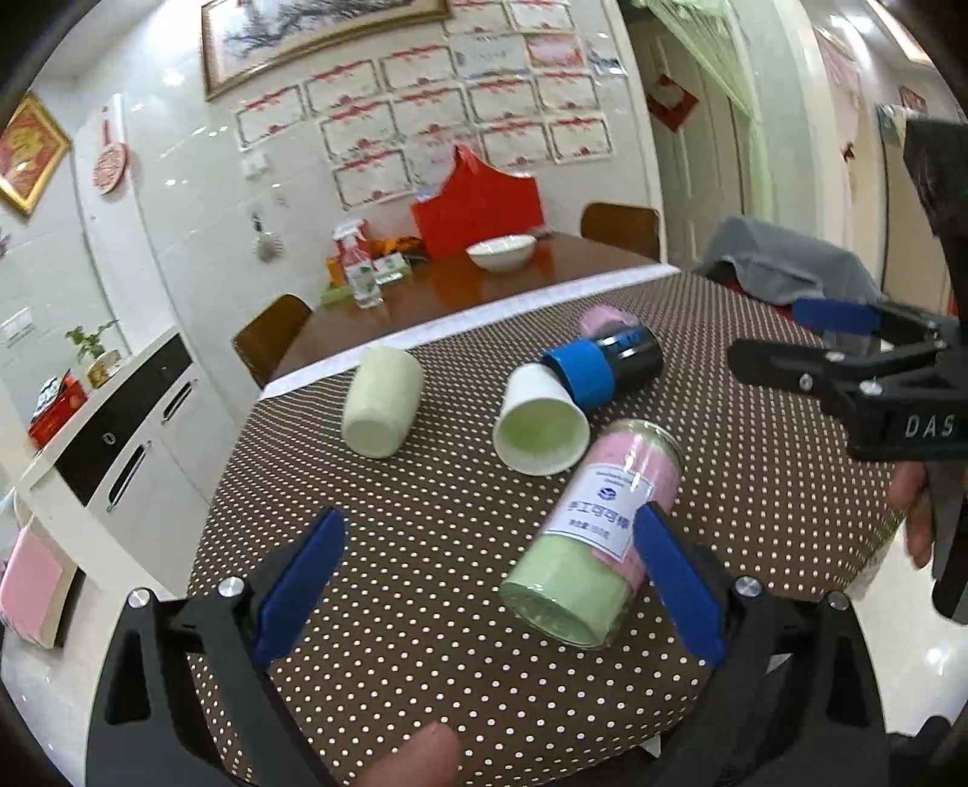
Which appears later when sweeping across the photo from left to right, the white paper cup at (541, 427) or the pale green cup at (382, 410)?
the white paper cup
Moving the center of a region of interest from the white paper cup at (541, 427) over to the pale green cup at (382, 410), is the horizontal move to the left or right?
left
